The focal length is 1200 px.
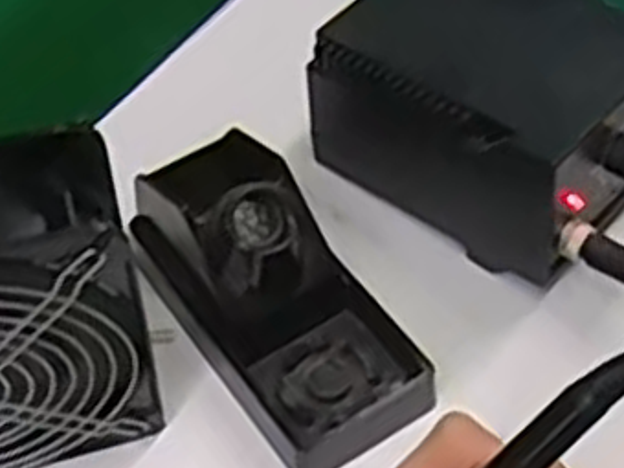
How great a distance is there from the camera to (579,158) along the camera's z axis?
21.36 inches

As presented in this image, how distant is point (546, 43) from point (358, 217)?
0.403 ft

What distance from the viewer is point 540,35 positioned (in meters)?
0.54

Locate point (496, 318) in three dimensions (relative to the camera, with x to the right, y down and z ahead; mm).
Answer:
(85, 39, 556)

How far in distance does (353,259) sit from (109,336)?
164 millimetres

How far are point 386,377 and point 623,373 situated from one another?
7.52 inches

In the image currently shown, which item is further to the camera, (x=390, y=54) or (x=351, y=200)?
(x=351, y=200)

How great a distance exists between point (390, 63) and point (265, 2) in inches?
6.46

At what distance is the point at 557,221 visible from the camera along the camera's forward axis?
0.54 meters

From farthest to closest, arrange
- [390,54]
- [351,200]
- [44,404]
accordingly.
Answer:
[351,200] > [390,54] > [44,404]

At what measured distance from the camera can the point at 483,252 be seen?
556 mm

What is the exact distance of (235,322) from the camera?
1.684 ft

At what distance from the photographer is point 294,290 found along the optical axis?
0.51 meters

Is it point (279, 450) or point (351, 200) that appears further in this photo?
point (351, 200)

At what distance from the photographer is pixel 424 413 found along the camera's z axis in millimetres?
519

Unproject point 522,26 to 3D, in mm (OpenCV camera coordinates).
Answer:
(96, -95, 547)

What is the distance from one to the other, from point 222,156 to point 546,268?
0.16 metres

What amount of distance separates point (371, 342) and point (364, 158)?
96 millimetres

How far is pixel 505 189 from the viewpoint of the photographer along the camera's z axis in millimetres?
526

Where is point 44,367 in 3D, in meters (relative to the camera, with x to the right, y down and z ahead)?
(-0.099, 0.050, 0.449)

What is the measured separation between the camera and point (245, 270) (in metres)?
0.50

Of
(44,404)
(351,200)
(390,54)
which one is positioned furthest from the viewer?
(351,200)
